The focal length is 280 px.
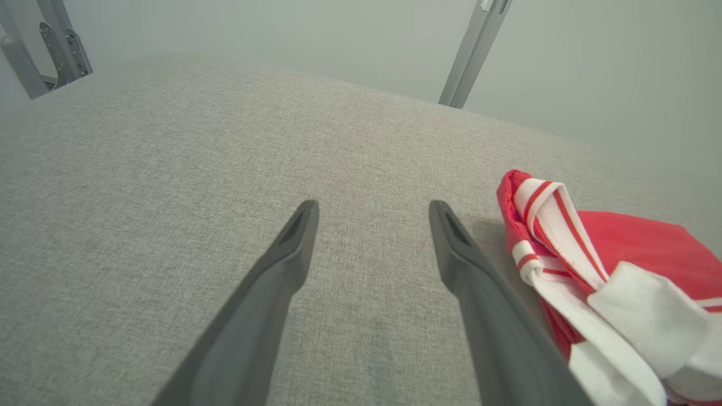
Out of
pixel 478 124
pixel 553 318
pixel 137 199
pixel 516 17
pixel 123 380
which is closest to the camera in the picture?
pixel 123 380

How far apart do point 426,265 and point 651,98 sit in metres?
0.89

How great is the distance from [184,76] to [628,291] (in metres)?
0.44

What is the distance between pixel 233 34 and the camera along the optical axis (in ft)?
2.15

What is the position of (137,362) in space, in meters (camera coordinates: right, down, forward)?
(-0.104, 0.080, 0.118)

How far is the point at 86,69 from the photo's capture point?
28.54 inches

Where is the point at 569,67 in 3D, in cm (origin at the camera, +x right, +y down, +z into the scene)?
(49.5, -29.4, 64.0)

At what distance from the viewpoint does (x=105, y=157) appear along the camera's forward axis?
19.9cm

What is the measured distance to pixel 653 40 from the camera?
22.70 inches

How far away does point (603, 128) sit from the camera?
725 millimetres

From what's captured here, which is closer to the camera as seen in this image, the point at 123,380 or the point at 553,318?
the point at 123,380

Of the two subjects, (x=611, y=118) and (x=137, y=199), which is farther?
(x=611, y=118)

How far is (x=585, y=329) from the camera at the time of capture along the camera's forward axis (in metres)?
0.13

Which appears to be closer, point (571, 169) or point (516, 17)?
point (571, 169)

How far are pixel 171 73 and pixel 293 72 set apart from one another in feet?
0.49

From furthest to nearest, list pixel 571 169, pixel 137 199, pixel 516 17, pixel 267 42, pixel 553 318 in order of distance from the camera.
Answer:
pixel 267 42 > pixel 516 17 > pixel 571 169 > pixel 137 199 > pixel 553 318

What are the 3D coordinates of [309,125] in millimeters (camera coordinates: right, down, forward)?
(-54, -66, 274)

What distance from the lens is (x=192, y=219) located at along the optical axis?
17.3cm

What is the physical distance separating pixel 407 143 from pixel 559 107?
0.65m

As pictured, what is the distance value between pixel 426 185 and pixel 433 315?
112mm

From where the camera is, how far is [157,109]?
0.835ft

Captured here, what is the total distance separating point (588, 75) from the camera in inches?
25.39

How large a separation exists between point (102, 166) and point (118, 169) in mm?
13
